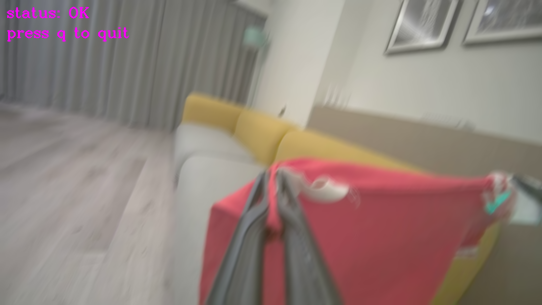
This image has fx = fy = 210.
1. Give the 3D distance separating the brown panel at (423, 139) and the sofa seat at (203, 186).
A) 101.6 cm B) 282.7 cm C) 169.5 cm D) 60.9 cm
A) 101.6 cm
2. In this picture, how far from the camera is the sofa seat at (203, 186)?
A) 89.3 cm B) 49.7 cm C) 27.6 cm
A) 89.3 cm
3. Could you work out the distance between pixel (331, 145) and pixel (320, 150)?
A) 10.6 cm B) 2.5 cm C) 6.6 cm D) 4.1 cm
C) 6.6 cm
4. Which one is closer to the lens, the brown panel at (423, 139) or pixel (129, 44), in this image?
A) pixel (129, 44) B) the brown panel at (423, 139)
B) the brown panel at (423, 139)
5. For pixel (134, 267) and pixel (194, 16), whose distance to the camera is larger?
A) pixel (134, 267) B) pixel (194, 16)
B) pixel (194, 16)
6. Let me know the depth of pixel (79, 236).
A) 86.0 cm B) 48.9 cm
A) 86.0 cm
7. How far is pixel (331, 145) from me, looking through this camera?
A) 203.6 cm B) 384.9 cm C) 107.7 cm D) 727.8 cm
C) 107.7 cm
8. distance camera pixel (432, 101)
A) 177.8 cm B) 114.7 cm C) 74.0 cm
B) 114.7 cm
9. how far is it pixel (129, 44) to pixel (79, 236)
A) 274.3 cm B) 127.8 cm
A) 274.3 cm
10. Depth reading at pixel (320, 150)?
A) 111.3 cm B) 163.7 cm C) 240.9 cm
A) 111.3 cm
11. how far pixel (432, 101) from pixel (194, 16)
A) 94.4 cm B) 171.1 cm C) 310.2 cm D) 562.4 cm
C) 310.2 cm
